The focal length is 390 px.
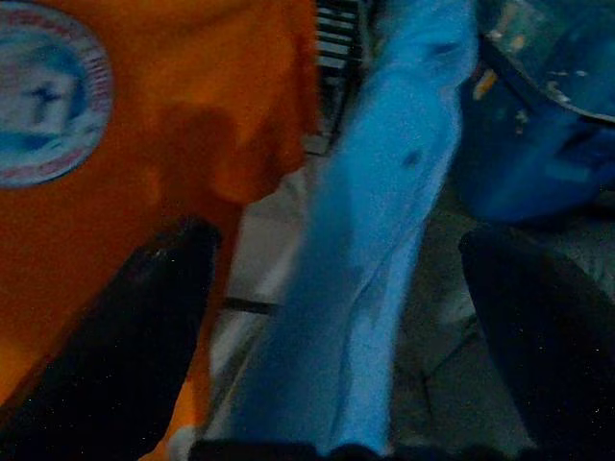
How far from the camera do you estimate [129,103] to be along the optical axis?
19.1 cm

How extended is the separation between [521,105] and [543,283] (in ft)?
1.567

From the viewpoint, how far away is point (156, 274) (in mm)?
73

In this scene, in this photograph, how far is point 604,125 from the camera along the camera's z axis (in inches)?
16.05

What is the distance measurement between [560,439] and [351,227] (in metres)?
0.093

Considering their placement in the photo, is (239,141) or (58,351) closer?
(58,351)

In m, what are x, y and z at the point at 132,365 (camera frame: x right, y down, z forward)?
(-0.029, 0.023, 0.065)

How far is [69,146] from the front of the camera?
0.581 feet

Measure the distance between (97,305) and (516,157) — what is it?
0.513 meters

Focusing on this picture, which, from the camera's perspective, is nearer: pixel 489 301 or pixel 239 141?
pixel 489 301

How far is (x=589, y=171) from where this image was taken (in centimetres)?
44.9

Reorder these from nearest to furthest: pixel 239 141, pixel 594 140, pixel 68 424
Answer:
pixel 68 424 → pixel 239 141 → pixel 594 140

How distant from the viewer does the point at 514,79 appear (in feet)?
1.578

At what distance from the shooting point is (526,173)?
18.52 inches

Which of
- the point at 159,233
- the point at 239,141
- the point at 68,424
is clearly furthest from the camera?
the point at 239,141

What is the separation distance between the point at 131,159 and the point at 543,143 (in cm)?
43.8

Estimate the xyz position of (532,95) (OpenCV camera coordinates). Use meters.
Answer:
(0.263, -0.154, 0.451)

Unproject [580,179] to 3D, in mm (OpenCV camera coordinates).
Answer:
(324, -57, 458)

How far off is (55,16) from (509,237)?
18.7cm

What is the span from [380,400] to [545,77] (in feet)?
1.487

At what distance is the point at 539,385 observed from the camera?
7.4 cm

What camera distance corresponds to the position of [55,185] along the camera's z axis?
6.81 inches

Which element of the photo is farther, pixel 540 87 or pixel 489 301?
pixel 540 87
